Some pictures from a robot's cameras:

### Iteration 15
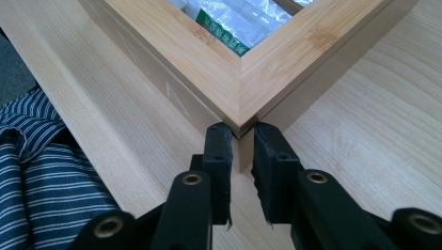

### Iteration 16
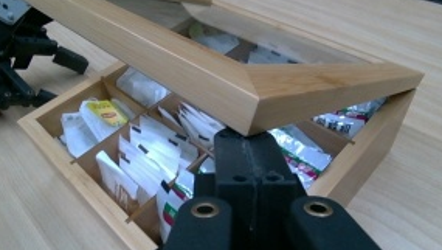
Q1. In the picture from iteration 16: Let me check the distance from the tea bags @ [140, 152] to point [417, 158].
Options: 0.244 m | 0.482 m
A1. 0.244 m

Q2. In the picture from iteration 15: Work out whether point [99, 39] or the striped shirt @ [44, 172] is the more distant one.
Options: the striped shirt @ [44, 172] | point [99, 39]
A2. point [99, 39]

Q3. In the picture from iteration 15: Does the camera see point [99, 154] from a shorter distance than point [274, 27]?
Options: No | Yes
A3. No

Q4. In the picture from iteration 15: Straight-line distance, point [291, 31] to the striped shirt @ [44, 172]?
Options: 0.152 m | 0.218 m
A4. 0.218 m

